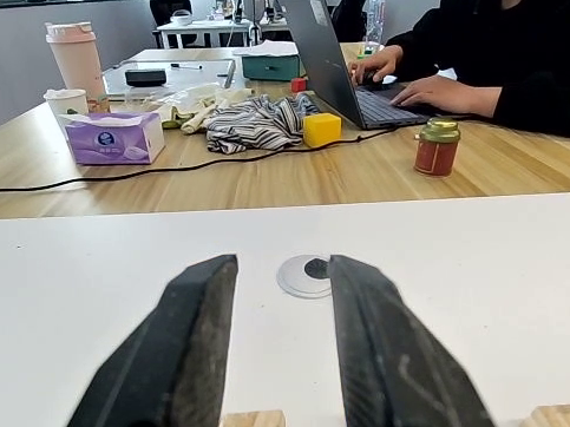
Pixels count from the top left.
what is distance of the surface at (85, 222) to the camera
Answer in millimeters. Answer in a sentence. The surface at (85, 222) is at a depth of 393 millimeters.
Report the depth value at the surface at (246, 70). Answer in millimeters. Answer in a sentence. The surface at (246, 70) appears at a camera distance of 1071 millimeters.
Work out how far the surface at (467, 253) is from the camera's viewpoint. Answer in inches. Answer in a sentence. Measured from the camera, the surface at (467, 253) is 13.5 inches away.
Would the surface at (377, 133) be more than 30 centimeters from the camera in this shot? yes
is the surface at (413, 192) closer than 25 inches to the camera yes
